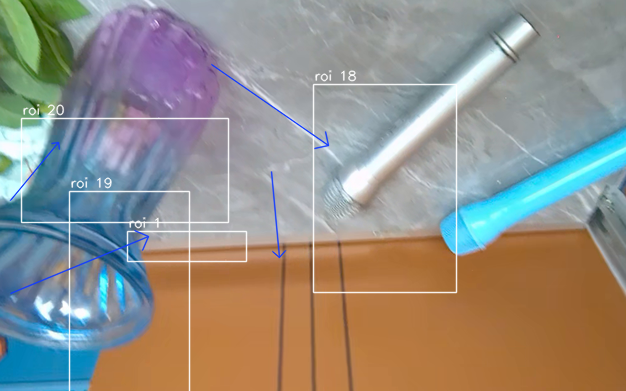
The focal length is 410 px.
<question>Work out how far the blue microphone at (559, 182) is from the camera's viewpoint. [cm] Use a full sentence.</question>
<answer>The blue microphone at (559, 182) sits 42.6 cm from the camera.</answer>
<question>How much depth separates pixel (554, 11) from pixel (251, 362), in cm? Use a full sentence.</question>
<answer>From the viewpoint, pixel (251, 362) is farther than pixel (554, 11) by approximately 12.0 cm.</answer>
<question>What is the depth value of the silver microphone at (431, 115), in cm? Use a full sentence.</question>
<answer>Along the camera's viewing axis, the silver microphone at (431, 115) is 36.3 cm out.</answer>
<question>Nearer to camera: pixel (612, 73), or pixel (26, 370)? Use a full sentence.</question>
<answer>Between pixel (612, 73) and pixel (26, 370), the lens is nearest to pixel (612, 73).</answer>
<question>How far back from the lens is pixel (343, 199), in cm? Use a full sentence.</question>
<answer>From the lens, pixel (343, 199) is about 40.7 cm away.</answer>
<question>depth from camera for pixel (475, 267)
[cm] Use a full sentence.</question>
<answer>The z-distance from the camera to pixel (475, 267) is 52.4 cm.</answer>
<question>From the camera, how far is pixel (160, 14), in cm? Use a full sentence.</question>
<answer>Pixel (160, 14) appears at a camera distance of 30.8 cm.</answer>
